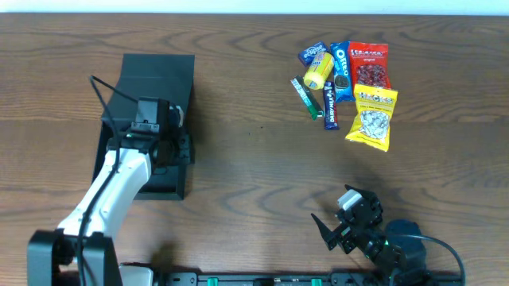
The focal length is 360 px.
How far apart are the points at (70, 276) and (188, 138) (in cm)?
37.4
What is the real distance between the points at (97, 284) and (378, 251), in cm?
47.9
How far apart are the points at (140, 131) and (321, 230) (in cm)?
39.6
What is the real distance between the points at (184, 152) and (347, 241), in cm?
37.2
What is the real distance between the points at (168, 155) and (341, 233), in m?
0.369
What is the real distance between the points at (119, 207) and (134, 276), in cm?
17.2
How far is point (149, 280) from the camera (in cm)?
66.5
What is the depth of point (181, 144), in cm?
76.9
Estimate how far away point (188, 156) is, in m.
0.766
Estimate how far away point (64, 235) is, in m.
0.430
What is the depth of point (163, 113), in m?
0.682
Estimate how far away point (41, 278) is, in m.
0.415
